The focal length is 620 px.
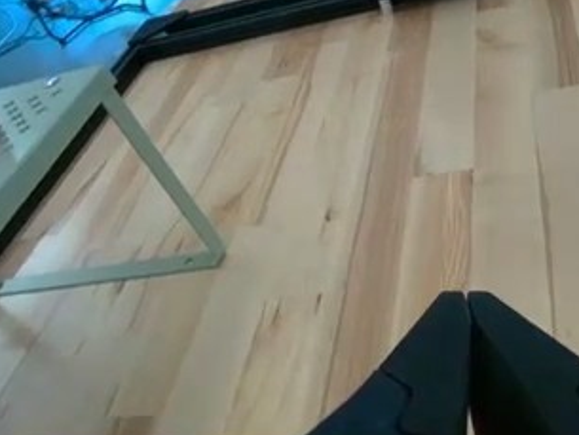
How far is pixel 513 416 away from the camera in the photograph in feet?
0.230

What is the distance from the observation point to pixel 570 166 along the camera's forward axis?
1.263 ft

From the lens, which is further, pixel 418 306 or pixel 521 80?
pixel 521 80

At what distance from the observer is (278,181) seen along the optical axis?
50.7 centimetres

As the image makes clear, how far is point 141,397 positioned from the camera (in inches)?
15.45

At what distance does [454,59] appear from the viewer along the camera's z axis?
0.541 m

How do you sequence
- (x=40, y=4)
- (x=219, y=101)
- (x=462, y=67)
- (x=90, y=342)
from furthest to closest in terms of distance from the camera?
(x=40, y=4)
(x=219, y=101)
(x=462, y=67)
(x=90, y=342)

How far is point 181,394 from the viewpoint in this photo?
38.1 cm

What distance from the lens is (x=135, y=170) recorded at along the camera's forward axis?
2.004 feet

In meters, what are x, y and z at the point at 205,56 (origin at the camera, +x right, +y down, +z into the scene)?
(-0.094, -0.191, 0.761)

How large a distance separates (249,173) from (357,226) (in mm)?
137

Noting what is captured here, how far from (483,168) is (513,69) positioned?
130 mm

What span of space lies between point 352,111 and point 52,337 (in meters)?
0.292

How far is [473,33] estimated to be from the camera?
56.4cm

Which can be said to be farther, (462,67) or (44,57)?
(44,57)

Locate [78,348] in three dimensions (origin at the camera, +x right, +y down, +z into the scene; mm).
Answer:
(-139, 89, 452)

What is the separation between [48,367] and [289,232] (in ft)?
0.601

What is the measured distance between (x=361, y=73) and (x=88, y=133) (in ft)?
1.020

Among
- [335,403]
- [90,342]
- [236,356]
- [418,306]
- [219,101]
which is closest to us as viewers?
[335,403]

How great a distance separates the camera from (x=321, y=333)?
37.0cm

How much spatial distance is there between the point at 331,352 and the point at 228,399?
0.209 ft

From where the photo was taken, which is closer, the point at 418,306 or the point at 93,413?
the point at 418,306

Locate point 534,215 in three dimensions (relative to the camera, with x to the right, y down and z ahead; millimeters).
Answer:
(154, -1, 367)
